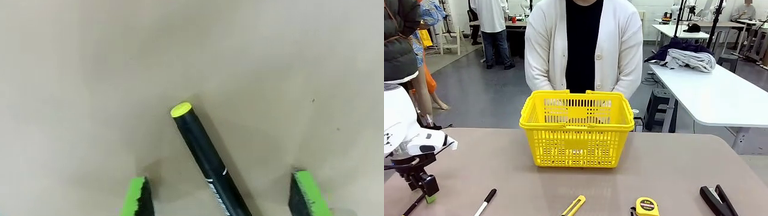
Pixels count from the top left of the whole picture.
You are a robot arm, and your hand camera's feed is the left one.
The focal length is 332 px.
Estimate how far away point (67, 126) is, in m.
0.148
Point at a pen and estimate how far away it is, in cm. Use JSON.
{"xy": [221, 198], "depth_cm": 14.3}
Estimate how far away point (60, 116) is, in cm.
14.7
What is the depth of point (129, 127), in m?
0.146
